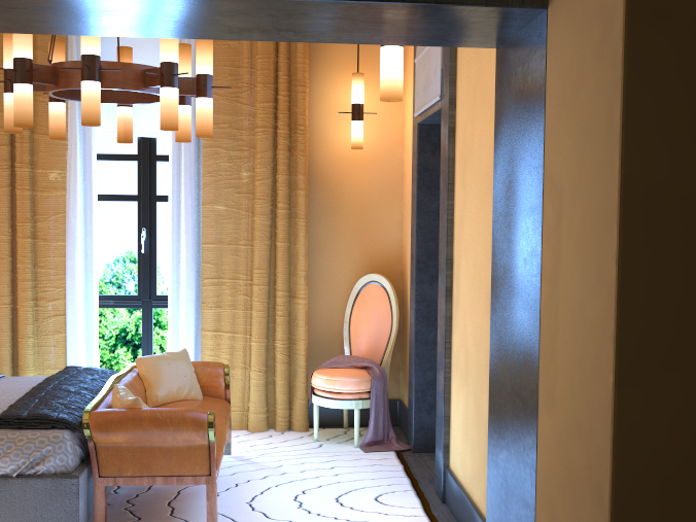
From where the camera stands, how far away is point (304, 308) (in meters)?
6.51

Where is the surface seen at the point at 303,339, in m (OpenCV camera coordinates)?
(-0.32, 0.56, 6.53)

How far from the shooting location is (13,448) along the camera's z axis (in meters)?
4.19

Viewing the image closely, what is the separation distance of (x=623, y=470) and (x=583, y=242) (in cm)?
54

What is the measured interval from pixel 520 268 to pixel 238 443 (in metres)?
3.89

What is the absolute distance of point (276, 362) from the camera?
6522 millimetres

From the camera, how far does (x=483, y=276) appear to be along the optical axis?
13.7 ft

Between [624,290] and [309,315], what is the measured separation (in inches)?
191

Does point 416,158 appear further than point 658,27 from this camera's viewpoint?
Yes

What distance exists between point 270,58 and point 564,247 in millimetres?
4454

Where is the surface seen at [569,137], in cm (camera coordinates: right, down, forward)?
(55, -31, 228)

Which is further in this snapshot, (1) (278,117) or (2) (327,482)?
(1) (278,117)

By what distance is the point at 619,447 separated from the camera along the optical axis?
6.48 ft

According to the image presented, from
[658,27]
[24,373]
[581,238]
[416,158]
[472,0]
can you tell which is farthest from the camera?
[24,373]

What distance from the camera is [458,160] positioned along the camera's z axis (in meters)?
4.77

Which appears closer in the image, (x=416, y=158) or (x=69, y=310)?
(x=416, y=158)

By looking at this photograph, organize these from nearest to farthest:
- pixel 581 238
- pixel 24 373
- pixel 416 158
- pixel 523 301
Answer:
pixel 581 238 → pixel 523 301 → pixel 416 158 → pixel 24 373

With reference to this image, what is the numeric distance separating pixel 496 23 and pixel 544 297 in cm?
82

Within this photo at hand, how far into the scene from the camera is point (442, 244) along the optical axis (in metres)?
5.00

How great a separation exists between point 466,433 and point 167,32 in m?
2.54

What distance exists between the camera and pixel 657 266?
1.96 metres

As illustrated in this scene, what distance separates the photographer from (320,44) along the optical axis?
6.64 m

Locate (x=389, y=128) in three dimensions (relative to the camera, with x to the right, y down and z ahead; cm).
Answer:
(31, -97, 671)
